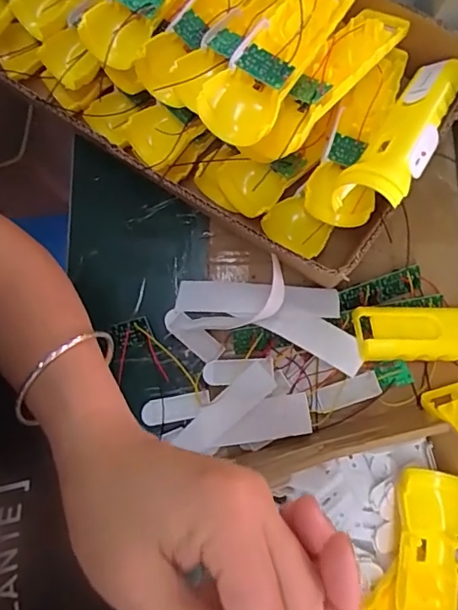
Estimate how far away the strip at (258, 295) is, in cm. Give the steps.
Edges: (177, 296), (339, 306)
Actual size: about 13.6 cm
Apparent size = sqrt((339 - 177)^2 + (306 - 296)^2) = 162 px
Focal length: about 510 px
Depth = focal length * actual size / apparent size = 510 * 13.6 / 162 = 42.8 cm
